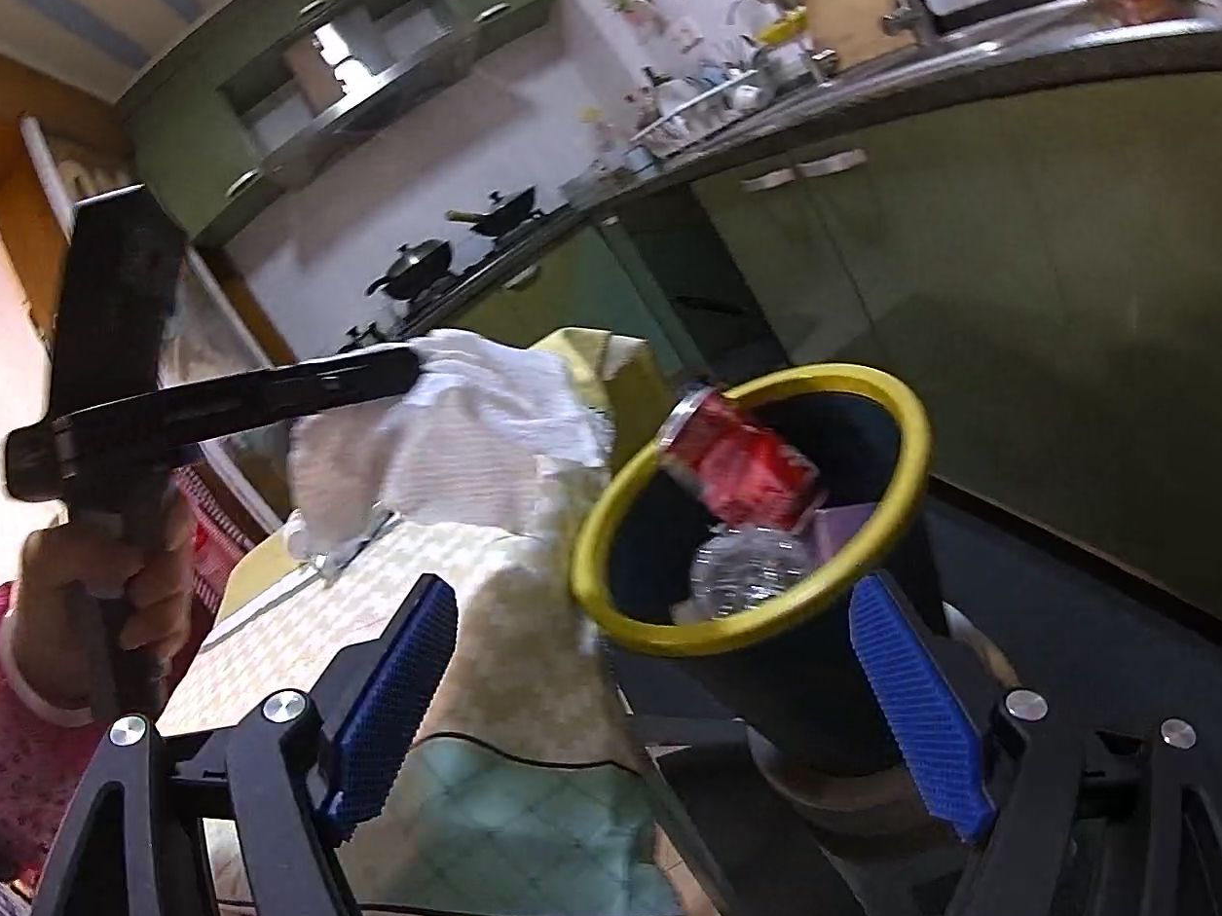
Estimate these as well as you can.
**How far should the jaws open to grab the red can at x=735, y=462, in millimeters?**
Approximately 66 millimeters.

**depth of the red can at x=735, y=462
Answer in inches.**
I'd estimate 15.3 inches.

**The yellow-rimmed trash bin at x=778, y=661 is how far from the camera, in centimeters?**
The depth is 28.4 centimeters.

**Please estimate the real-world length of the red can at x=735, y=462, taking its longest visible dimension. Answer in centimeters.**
It's about 11.4 centimeters long.

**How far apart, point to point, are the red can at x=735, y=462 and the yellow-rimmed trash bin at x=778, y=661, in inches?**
It comes to 5.6 inches.

